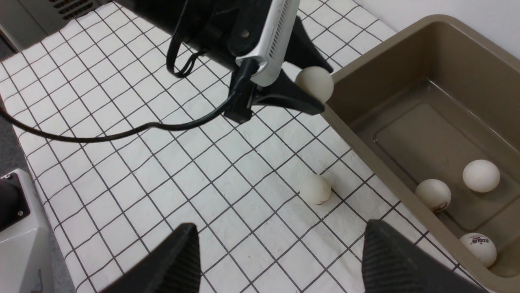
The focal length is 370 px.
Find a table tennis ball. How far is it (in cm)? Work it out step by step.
Location: (481, 174)
Opposite edges: (481, 159), (481, 192)
Size in pixels = 192 − 159 = 33 px
Real size ≈ 3.9 cm
Depth = focal length × real size / size in pixels = 370 × 3.9 / 33 = 43.7 cm
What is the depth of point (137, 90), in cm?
62.5
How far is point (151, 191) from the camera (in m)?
0.53
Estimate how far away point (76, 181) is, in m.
0.55
